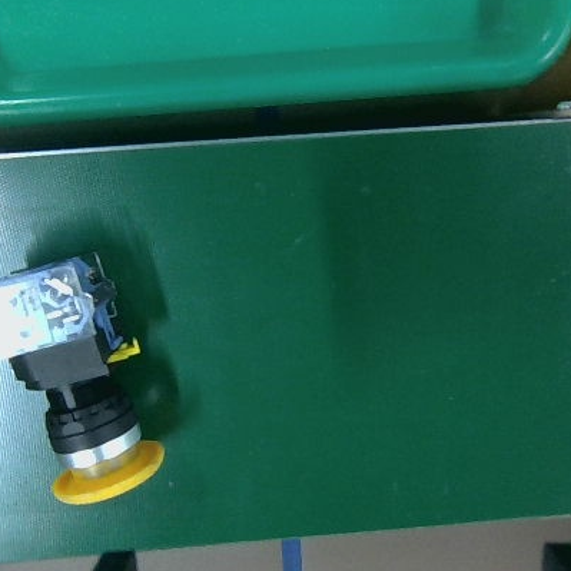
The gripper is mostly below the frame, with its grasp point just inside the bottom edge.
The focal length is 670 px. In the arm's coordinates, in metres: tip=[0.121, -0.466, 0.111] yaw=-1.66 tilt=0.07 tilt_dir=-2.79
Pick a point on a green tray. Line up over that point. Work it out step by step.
Green tray: at (15, 50)
Where the gripper would land: (318, 473)
Error right in the picture ≈ -0.104 m
Error up in the picture ≈ 0.142 m
Picture right, in the arm's axes = (cos(yaw), sin(yaw)) = (cos(-1.66), sin(-1.66)) = (-0.089, -0.996)
Picture up, in the arm's axes = (-sin(yaw), cos(yaw)) = (0.996, -0.089)
Move = error right × picture right + error up × picture up = -0.104 × (-0.089, -0.996) + 0.142 × (0.996, -0.089) = (0.151, 0.091) m
New position = tip + move = (0.121, -0.466) + (0.151, 0.091) = (0.272, -0.375) m
Length of the move = √(0.151² + 0.091²) = 0.176 m
Already lined up (within 0.02 m)? 0.176 ≥ 0.02, so no
